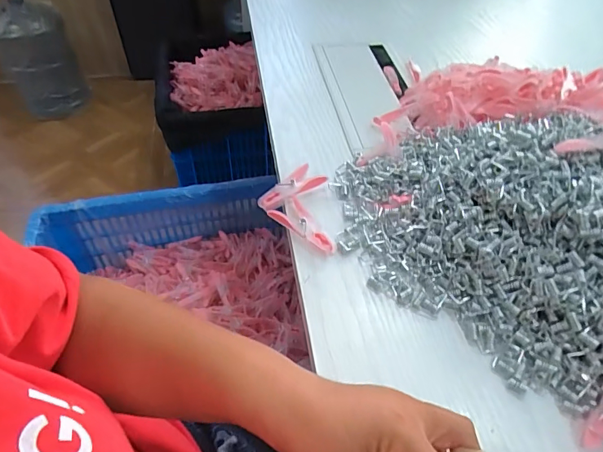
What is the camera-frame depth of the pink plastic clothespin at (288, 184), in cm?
46.6
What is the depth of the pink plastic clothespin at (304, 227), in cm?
43.1
